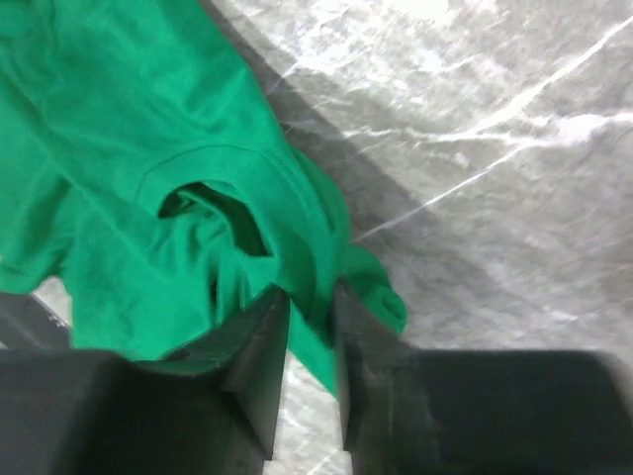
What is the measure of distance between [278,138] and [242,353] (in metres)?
0.149

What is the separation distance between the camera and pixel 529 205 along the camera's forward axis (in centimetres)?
20.4

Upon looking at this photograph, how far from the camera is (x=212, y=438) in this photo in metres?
0.062

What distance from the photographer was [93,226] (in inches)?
12.83

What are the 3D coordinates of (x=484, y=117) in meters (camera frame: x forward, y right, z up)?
(0.196, 0.081, 0.060)

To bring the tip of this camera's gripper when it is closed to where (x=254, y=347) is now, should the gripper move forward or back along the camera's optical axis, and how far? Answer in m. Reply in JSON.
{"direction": "back", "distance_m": 0.061}

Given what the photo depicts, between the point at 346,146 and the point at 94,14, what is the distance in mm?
180

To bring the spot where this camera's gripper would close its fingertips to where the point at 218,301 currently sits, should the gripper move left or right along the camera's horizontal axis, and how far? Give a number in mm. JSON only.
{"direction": "left", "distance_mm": 67}

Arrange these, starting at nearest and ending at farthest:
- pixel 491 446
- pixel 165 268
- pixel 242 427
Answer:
pixel 491 446 → pixel 242 427 → pixel 165 268

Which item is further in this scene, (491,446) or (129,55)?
(129,55)

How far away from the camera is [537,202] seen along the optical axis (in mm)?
202

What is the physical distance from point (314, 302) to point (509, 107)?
13.6 centimetres

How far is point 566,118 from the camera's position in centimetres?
18.4

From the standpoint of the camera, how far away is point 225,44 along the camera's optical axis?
0.223m

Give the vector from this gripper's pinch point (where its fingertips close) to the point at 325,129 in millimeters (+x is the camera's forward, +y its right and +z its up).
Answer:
(81, 6, 81)

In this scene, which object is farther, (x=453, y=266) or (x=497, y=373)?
(x=453, y=266)

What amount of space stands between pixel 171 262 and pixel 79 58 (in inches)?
6.23

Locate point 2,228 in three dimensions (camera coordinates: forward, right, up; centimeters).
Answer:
(35.8, -30.0, 0.7)

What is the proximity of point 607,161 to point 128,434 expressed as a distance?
219 millimetres

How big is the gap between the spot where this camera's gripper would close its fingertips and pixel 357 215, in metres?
0.101

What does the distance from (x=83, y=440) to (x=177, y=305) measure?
0.314 meters

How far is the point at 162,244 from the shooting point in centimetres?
27.8

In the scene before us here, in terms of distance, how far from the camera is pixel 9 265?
36.6 cm

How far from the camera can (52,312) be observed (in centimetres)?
42.0

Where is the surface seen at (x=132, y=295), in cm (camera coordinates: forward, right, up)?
(35.1, -17.5, -5.4)

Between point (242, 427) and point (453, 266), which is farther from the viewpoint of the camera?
point (453, 266)

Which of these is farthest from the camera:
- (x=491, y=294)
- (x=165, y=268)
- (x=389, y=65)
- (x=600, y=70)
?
(x=165, y=268)
